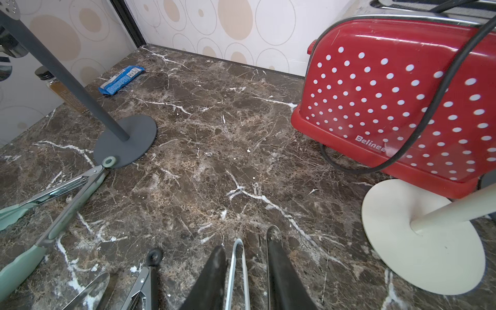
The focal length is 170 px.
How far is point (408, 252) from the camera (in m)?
0.23
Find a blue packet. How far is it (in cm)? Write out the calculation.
Position in the image: (130, 72)
Edge pixels: (102, 93), (138, 66)
Span in the image = sqrt((138 - 102)**2 + (93 - 66)**2) = 45 px
True span ~ 12.7 cm
Distance from the camera = focal length * true span / span in the image = 170 * 12.7 / 45 = 48.0 cm
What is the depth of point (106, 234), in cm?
28.5
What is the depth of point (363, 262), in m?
0.23
